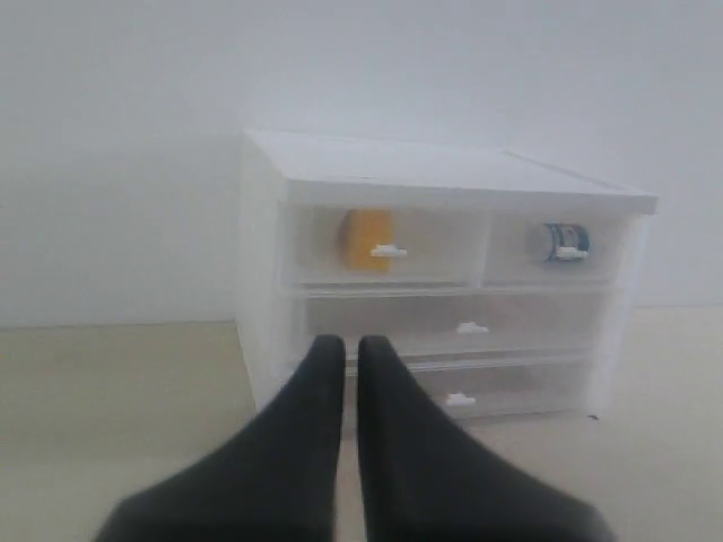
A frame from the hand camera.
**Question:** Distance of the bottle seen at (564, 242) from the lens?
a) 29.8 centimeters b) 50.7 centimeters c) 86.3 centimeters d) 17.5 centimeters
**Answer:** b) 50.7 centimeters

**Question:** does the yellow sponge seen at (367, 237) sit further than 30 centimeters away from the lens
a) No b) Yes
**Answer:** b) Yes

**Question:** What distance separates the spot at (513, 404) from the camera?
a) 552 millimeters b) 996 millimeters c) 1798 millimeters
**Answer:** a) 552 millimeters

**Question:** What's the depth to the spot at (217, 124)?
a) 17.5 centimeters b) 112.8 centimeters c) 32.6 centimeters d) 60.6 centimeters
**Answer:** d) 60.6 centimeters

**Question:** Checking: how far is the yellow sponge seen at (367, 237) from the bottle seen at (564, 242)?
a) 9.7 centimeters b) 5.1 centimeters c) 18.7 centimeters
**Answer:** c) 18.7 centimeters

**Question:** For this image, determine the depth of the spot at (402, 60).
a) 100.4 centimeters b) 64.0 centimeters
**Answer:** b) 64.0 centimeters

